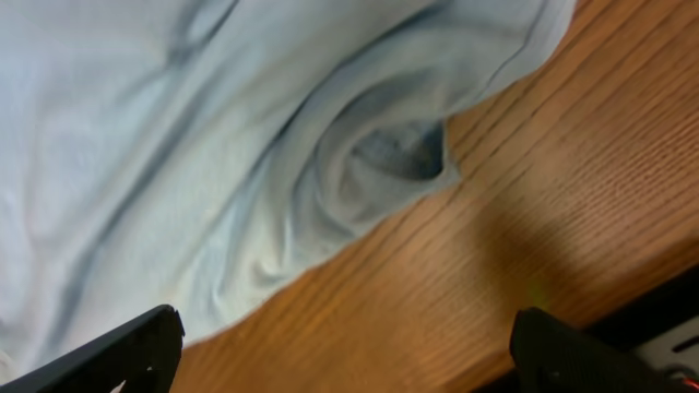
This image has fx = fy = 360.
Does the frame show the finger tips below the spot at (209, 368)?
No.
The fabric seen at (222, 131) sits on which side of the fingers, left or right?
Left.
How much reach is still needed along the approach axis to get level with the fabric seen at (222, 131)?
9.2 centimeters.
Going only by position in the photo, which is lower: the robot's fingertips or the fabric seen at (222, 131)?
The robot's fingertips.
